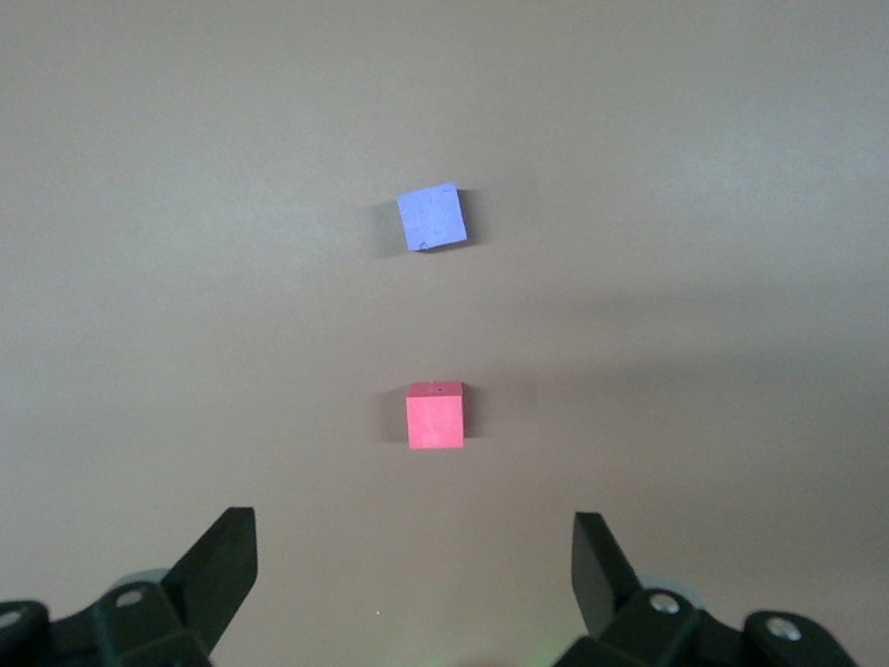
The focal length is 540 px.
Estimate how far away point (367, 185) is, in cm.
60.6
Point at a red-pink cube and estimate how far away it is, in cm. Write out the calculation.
Position in the image: (434, 402)
Edges: (435, 382), (435, 448)
Size in the image = 448 - 382 = 66 px
True size ≈ 7.3 cm
Distance = focal length * true size / size in the image = 540 * 7.3 / 66 = 59.7 cm
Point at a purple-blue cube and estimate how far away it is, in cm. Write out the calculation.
Position in the image: (431, 209)
Edges: (404, 223), (461, 210)
Size in the image = sqrt((461 - 404)^2 + (223 - 210)^2) = 58 px
True size ≈ 6.0 cm
Distance = focal length * true size / size in the image = 540 * 6.0 / 58 = 55.9 cm
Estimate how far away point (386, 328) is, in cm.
63.0
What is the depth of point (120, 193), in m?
0.613
